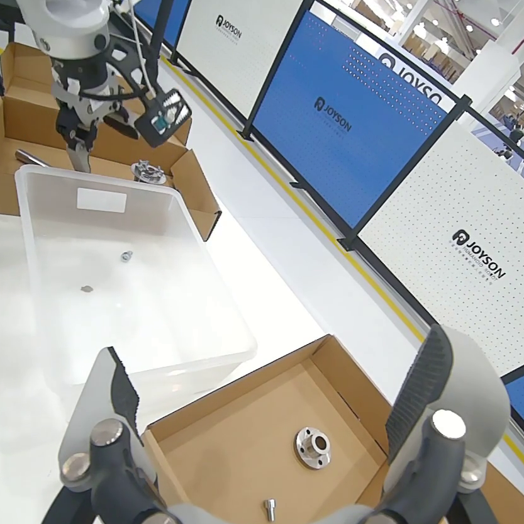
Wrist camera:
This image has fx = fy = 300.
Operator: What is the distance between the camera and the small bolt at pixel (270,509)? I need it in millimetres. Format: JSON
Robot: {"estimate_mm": 311}
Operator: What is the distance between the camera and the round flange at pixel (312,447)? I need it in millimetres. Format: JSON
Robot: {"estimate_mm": 374}
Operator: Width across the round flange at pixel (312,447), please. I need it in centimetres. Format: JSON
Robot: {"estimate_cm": 4.5}
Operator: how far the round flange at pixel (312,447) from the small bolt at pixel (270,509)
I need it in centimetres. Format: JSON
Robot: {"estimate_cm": 8.7}
